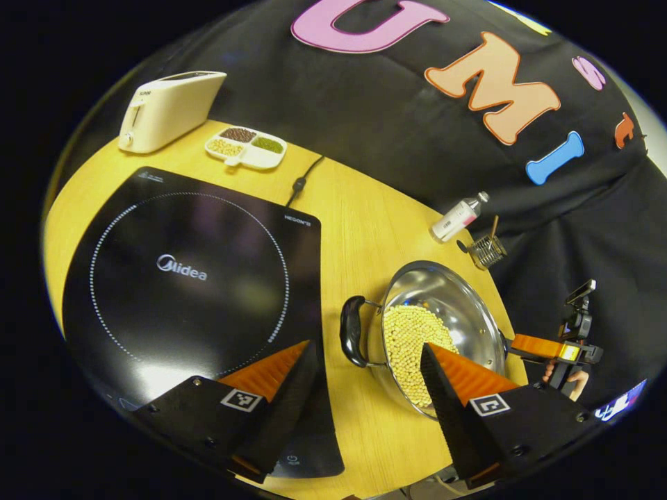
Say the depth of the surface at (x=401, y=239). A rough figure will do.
443 mm

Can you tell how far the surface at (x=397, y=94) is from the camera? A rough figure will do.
357 mm

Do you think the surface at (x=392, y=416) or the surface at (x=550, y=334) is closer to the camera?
the surface at (x=392, y=416)

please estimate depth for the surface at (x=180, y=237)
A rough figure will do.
176 mm

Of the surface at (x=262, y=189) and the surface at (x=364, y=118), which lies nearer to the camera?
the surface at (x=262, y=189)

